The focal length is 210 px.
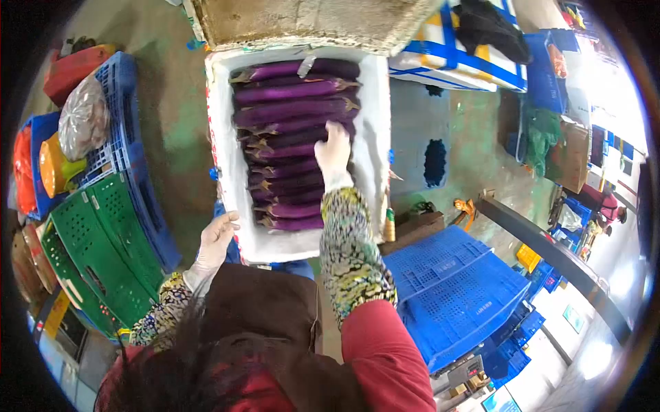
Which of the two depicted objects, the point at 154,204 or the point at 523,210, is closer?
the point at 154,204

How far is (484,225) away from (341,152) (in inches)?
66.80

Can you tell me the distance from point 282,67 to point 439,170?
2.887 feet

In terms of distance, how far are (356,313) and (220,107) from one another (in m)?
0.515

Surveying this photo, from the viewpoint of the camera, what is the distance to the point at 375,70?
0.444m

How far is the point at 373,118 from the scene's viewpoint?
527mm

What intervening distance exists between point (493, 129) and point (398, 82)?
3.579ft

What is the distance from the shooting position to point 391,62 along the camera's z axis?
488 mm

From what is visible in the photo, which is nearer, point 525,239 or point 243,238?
point 243,238

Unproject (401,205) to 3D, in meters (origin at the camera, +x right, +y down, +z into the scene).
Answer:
(0.407, -0.020, 1.183)

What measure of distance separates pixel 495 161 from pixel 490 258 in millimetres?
906

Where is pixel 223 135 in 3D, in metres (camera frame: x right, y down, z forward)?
(-0.261, -0.179, 0.440)

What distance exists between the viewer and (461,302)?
692 millimetres

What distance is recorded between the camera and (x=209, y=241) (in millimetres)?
347

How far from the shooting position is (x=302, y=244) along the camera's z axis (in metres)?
0.676

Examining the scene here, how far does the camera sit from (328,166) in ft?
1.435

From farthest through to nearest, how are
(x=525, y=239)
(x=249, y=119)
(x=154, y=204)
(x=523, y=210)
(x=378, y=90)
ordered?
1. (x=523, y=210)
2. (x=525, y=239)
3. (x=154, y=204)
4. (x=249, y=119)
5. (x=378, y=90)

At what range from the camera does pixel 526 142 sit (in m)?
1.125

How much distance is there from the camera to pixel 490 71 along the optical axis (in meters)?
0.394

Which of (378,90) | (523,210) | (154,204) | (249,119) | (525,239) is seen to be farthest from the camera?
(523,210)

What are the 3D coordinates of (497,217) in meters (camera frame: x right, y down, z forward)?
(1.156, 0.058, 1.132)

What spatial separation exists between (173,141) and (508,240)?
10.859 feet
